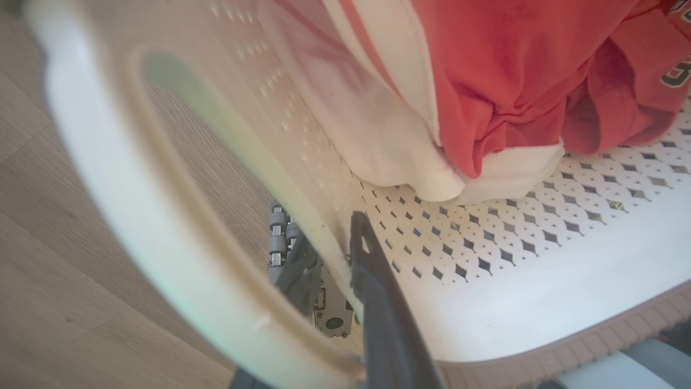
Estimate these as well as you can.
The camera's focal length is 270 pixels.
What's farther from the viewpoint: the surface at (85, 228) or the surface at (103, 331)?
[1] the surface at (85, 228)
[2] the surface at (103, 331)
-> [2]
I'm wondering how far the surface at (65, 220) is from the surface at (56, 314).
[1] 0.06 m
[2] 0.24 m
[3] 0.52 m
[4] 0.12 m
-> [2]
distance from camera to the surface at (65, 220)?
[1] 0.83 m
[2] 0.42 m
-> [2]
